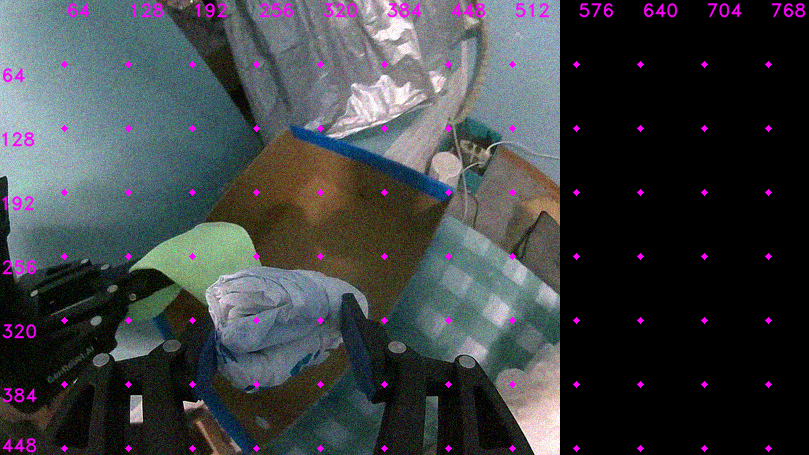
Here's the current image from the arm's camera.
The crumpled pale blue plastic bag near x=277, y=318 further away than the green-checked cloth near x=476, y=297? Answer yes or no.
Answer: No.
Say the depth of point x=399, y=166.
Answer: ~0.217 m.
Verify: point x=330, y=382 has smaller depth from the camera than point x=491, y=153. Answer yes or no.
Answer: Yes.
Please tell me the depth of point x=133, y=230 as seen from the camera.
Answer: ~0.344 m.
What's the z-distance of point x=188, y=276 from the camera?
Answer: ~0.154 m.
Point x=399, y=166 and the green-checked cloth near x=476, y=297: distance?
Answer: ~0.183 m.
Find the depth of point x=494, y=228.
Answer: ~0.785 m.
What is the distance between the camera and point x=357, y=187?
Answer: ~0.320 m.
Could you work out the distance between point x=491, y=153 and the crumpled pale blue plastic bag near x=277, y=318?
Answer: ~1.297 m.
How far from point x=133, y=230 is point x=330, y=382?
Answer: ~0.353 m.
